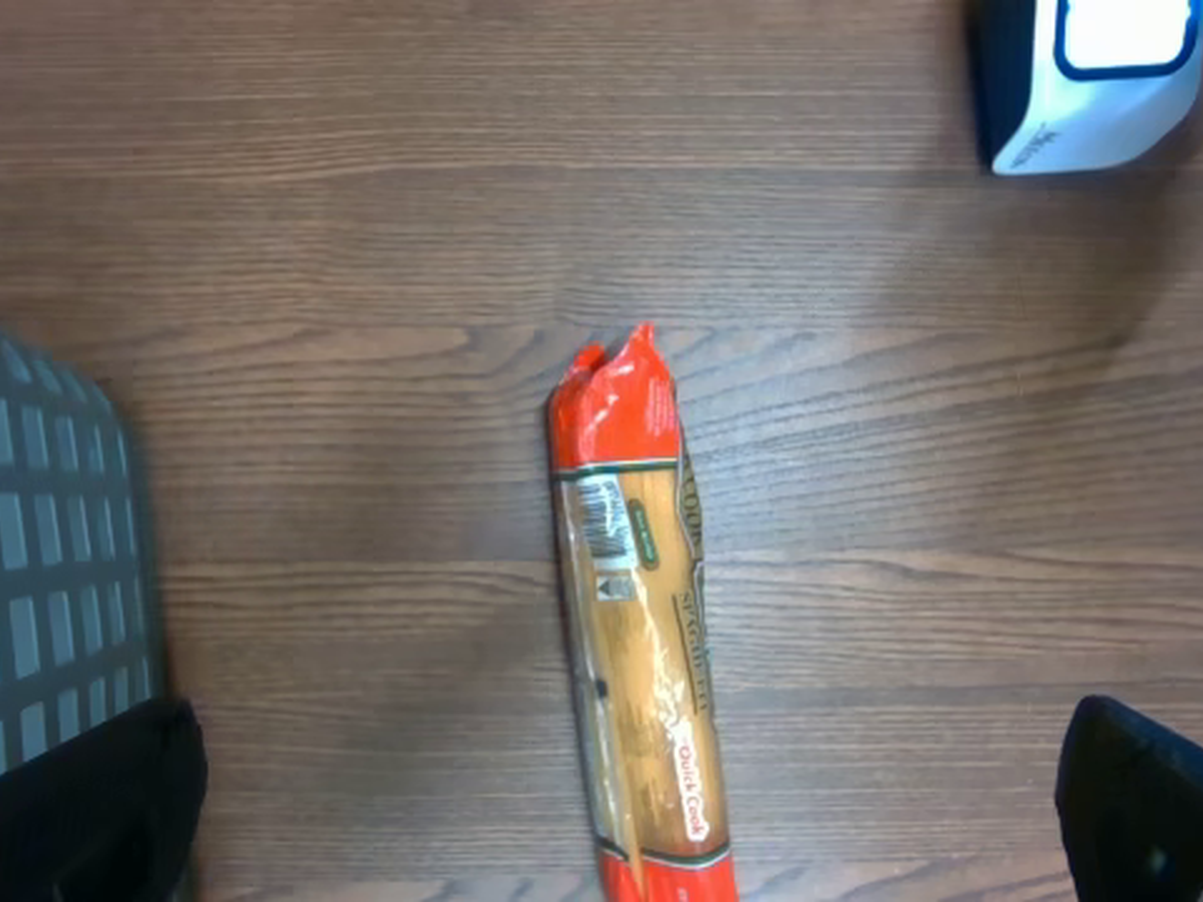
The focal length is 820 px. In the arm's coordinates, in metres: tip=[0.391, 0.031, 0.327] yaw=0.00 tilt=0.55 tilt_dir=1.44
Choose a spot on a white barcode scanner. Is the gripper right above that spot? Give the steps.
White barcode scanner: at (1091, 63)
Spot straight below the gripper: (568, 579)
Gap right in the image ≈ 0.250 m
Gap up in the image ≈ 0.255 m
Image right, in the arm's axes = (cos(yaw), sin(yaw)) = (cos(0.00), sin(0.00)) = (1.000, 0.000)
Image up, in the arm's axes = (-sin(yaw), cos(yaw)) = (0.000, 1.000)
Move = gap right × image right + gap up × image up = 0.250 × (1.000, 0.000) + 0.255 × (0.000, 1.000) = (0.250, 0.255) m
Goal = tip + move = (0.391, 0.031) + (0.250, 0.255) = (0.641, 0.286) m
Length of the move = √(0.250² + 0.255²) = 0.357 m
Lined up (within 0.02 m)? 0.357 ≥ 0.02, so no
